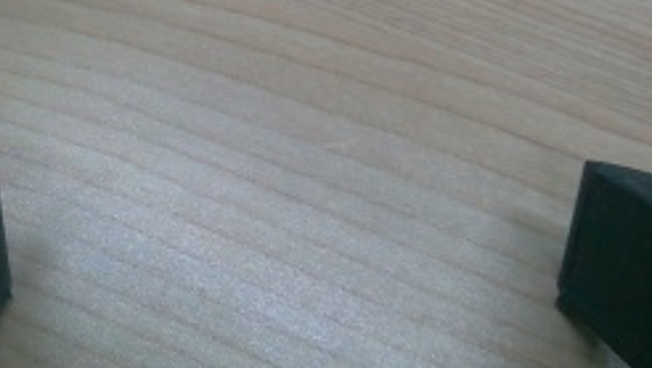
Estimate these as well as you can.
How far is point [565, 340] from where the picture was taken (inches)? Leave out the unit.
4.0
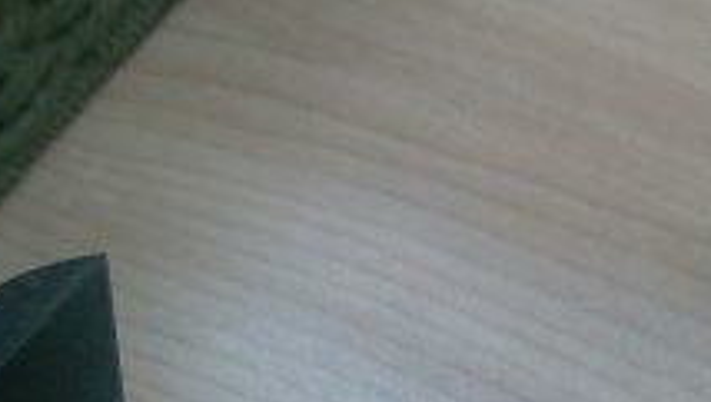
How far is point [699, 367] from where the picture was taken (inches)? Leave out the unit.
5.3
